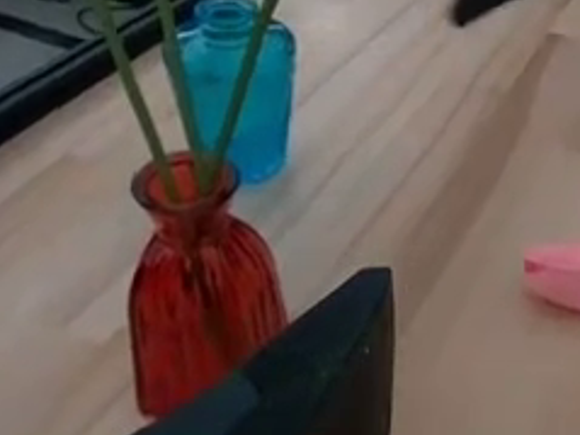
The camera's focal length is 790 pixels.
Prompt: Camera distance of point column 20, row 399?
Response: 365 mm

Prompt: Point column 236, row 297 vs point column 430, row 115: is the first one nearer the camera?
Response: yes

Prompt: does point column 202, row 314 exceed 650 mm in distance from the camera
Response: no

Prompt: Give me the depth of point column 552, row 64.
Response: 561 mm

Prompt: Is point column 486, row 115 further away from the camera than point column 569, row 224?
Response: yes

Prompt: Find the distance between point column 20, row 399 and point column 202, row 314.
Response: 101 mm

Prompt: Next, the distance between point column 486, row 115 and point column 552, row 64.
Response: 92 mm

